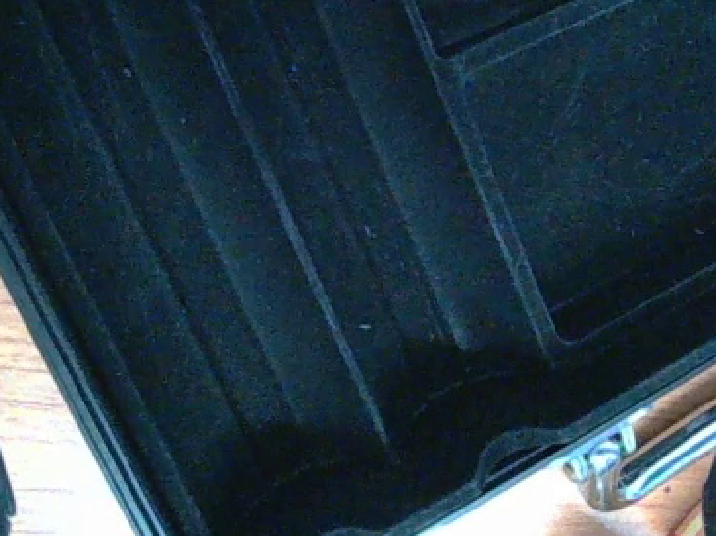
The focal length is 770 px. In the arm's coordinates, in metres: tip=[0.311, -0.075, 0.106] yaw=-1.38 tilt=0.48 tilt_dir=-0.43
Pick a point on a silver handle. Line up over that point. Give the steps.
Silver handle: at (614, 474)
Where the gripper would land: (252, 339)
Error right in the image ≈ 0.087 m
Error up in the image ≈ -0.037 m
Image right, in the arm's axes = (cos(yaw), sin(yaw)) = (cos(-1.38), sin(-1.38)) = (0.190, -0.982)
Image up, in the arm's axes = (-sin(yaw), cos(yaw)) = (0.982, 0.190)
Move = error right × image right + error up × image up = 0.087 × (0.190, -0.982) + (-0.037) × (0.982, 0.190) = (-0.020, -0.092) m
Goal = tip + move = (0.311, -0.075) + (-0.020, -0.092) = (0.291, -0.167) m
Length of the move = √((-0.020)² + (-0.092)²) = 0.094 m
Lined up before the move (within 0.02 m)? 0.094 ≥ 0.02, so no
